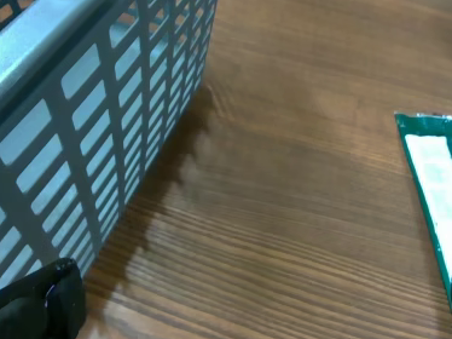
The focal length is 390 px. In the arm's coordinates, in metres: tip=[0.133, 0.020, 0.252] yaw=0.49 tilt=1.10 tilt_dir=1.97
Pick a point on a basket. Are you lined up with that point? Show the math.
Basket: at (51, 12)
Going straight down, the gripper lands: below the image
Offset right in the image: about -0.079 m
Offset up in the image: about 0.088 m
Image right, in the arm's axes = (cos(yaw), sin(yaw)) = (cos(0.49), sin(0.49)) = (0.882, 0.471)
Image up, in the arm's axes = (-sin(yaw), cos(yaw)) = (-0.471, 0.882)
Move = offset right * image right + offset up * image up = -0.079 * (0.882, 0.471) + 0.088 * (-0.471, 0.882) = (-0.111, 0.040) m
Target = tip + move = (0.133, 0.020) + (-0.111, 0.040) = (0.022, 0.060) m
Length of the move = sqrt((-0.111)^2 + 0.040^2) = 0.118 m
Lined up (within 0.02 m)? 0.118 >= 0.02, so no
